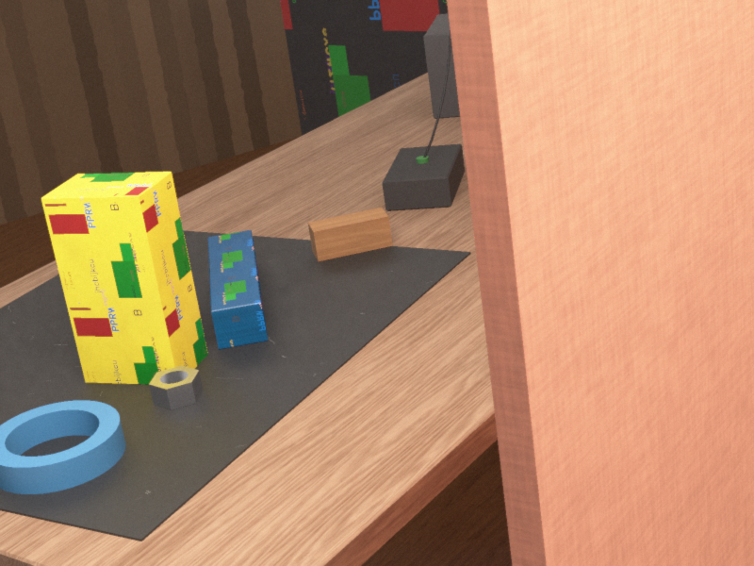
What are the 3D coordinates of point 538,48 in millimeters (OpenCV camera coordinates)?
(72, -104, 614)

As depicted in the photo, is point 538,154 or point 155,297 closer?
point 538,154

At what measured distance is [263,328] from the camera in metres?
1.271

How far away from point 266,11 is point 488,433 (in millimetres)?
3753

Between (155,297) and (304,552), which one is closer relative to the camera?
(304,552)

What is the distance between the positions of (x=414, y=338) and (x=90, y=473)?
323mm

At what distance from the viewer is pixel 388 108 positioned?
1.974 m

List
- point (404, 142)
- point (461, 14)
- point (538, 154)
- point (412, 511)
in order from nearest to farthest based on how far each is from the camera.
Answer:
1. point (461, 14)
2. point (538, 154)
3. point (412, 511)
4. point (404, 142)

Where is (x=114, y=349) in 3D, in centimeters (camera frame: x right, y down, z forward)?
(-23.2, 5.9, 121.9)

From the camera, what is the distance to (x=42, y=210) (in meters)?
4.450

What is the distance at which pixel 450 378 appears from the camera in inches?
45.63

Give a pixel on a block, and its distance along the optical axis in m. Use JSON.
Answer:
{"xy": [350, 234], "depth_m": 1.443}

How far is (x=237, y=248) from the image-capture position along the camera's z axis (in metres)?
1.402

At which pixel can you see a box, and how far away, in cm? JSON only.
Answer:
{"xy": [236, 291], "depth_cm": 129.5}

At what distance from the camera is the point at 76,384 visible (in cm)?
124.5

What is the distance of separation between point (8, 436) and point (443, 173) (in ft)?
2.048

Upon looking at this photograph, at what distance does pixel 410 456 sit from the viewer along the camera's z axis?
104.8 cm

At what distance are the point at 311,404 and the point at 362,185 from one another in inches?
22.21

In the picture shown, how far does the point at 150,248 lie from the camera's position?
3.820 ft
